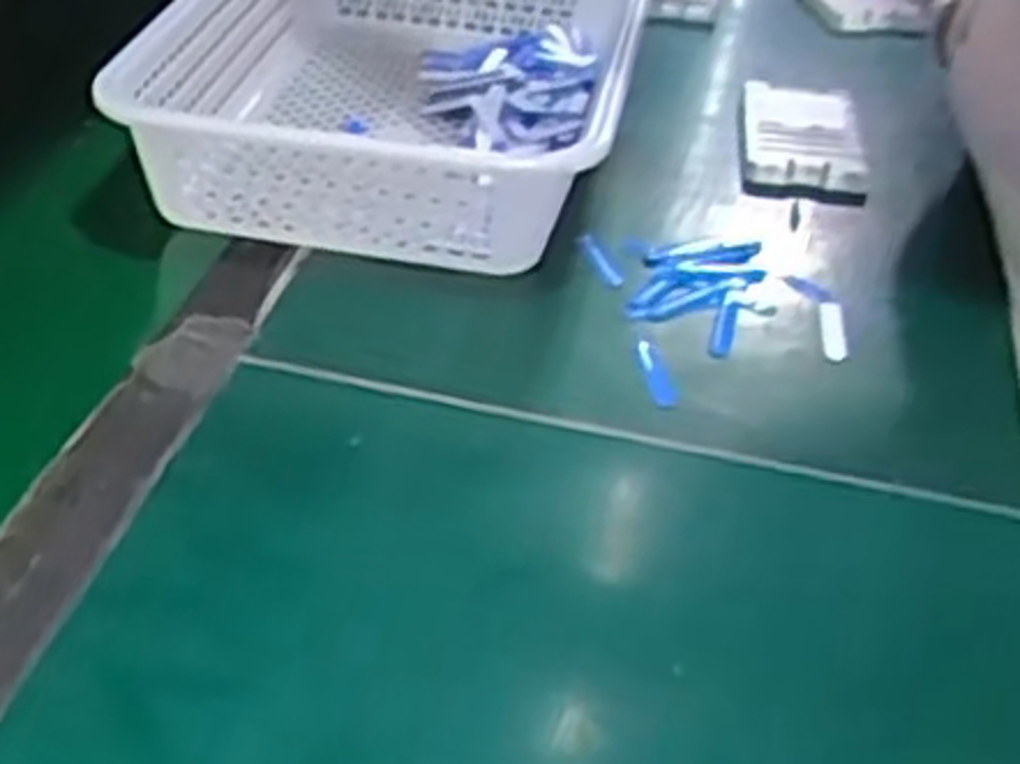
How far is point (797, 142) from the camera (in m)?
0.87
